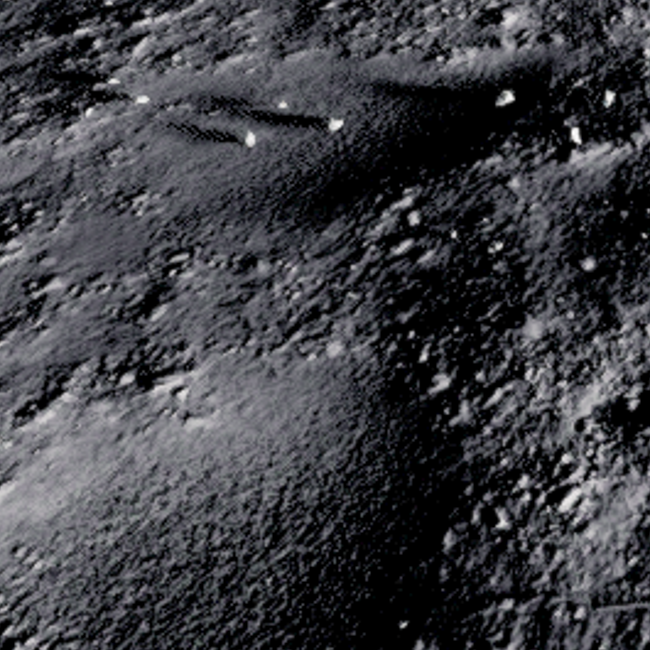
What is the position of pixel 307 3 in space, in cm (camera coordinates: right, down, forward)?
(-7, -151, 366)

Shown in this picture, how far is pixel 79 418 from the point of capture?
1.84 meters

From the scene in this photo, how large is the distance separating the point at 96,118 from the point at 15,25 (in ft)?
4.49

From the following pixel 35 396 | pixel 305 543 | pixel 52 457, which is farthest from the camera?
pixel 35 396

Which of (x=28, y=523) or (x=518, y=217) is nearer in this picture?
(x=28, y=523)

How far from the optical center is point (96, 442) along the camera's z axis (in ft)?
5.84

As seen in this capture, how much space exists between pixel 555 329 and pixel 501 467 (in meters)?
0.43

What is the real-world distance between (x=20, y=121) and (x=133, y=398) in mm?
1741

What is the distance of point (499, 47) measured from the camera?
3016 millimetres

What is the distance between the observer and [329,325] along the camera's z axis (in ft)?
6.43

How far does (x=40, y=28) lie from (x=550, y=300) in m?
3.12

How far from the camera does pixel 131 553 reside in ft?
5.10

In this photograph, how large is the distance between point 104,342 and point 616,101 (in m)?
1.83

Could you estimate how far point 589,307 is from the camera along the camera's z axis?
6.15 ft

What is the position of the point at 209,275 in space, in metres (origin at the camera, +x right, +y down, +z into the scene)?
(-0.31, -0.14, 2.18)

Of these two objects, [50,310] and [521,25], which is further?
[521,25]

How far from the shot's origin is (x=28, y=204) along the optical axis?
8.59 feet

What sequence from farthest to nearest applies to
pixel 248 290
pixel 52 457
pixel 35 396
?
pixel 248 290 → pixel 35 396 → pixel 52 457

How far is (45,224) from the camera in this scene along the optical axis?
2506mm

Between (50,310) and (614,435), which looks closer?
(614,435)

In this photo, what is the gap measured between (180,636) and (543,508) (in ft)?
2.31

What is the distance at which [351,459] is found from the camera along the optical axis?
164 centimetres

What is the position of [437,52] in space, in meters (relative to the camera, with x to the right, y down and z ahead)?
(0.45, -1.08, 3.05)
